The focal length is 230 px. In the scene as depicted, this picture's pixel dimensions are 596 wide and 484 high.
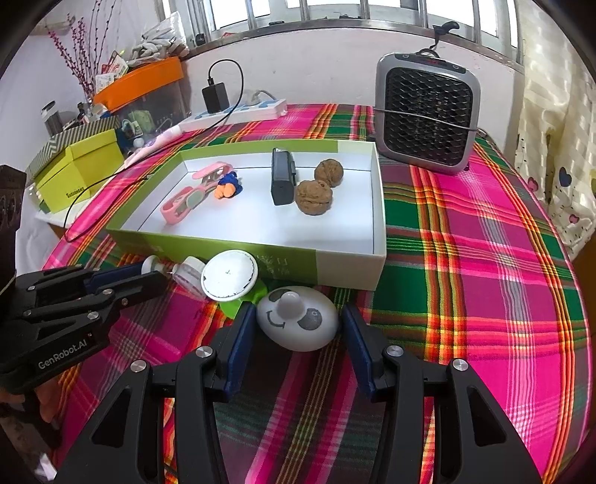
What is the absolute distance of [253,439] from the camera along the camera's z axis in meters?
0.088

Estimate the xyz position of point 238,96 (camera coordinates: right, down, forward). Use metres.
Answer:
(-0.161, -0.423, 0.519)

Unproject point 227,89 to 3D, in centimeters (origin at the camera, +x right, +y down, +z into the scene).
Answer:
(-19.5, -44.7, 50.7)

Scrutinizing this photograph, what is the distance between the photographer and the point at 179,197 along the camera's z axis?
0.211 metres

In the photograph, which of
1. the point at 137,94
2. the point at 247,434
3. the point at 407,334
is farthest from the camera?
the point at 137,94

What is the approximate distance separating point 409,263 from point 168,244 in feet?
0.567

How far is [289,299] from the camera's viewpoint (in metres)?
0.107

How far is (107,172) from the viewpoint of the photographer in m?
0.364

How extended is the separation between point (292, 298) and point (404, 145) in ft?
0.682

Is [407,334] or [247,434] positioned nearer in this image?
[247,434]

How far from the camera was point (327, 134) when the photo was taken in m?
0.307

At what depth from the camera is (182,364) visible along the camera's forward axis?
0.219 ft

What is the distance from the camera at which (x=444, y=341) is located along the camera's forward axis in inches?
4.29

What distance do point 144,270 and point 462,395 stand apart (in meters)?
0.191

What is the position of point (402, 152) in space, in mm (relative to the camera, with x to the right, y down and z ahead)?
(117, -106, 217)

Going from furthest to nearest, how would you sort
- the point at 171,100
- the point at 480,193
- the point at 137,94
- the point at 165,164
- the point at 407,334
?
1. the point at 171,100
2. the point at 137,94
3. the point at 165,164
4. the point at 480,193
5. the point at 407,334

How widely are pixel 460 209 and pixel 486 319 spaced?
0.114 meters

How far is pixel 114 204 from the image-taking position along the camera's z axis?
0.896 ft

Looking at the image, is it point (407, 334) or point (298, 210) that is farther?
point (298, 210)

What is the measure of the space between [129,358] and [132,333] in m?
0.021

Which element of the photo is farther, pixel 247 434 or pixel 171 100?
pixel 171 100

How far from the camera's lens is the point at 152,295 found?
0.134m

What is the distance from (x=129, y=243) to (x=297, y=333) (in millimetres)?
172
